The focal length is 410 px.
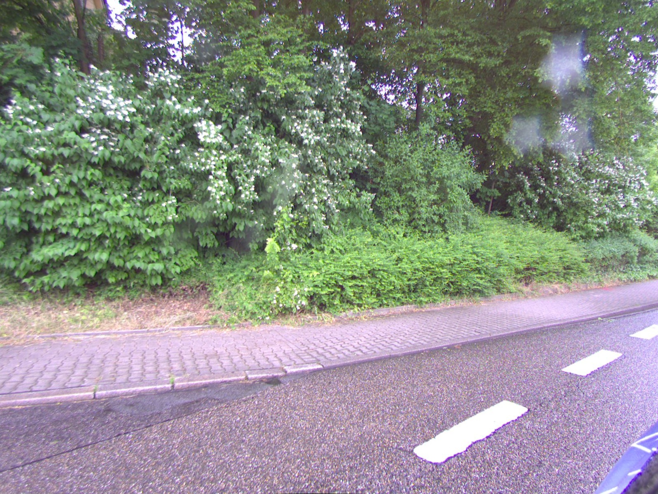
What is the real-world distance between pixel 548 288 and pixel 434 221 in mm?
3567

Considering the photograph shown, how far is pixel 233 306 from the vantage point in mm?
6528

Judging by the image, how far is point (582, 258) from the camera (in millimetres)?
11734

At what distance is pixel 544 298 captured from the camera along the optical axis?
957cm

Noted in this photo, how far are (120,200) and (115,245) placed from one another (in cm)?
69

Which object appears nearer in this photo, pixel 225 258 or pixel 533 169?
pixel 225 258

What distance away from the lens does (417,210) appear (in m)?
9.22

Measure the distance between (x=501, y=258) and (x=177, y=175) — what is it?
7.23 m

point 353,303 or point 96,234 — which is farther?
point 353,303

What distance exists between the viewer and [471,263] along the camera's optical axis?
888 centimetres

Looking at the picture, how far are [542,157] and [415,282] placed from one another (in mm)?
6856

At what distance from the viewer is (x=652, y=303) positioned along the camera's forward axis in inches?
379

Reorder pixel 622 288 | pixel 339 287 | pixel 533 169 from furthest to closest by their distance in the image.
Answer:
pixel 533 169
pixel 622 288
pixel 339 287

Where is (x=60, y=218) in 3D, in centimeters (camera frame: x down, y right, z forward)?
(-39, -380, 567)

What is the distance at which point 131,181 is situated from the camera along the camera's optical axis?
630 centimetres

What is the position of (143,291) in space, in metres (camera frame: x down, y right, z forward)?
(0.70, -3.05, 6.64)

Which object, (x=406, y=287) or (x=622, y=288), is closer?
(x=406, y=287)

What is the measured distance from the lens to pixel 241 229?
724 cm

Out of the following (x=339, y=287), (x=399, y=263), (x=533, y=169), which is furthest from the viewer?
(x=533, y=169)

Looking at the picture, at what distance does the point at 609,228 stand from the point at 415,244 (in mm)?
9277

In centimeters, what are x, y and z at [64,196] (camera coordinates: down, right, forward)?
(-68, -374, 566)

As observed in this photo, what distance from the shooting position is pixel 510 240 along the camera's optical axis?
426 inches

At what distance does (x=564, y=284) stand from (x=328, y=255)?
7.24 meters
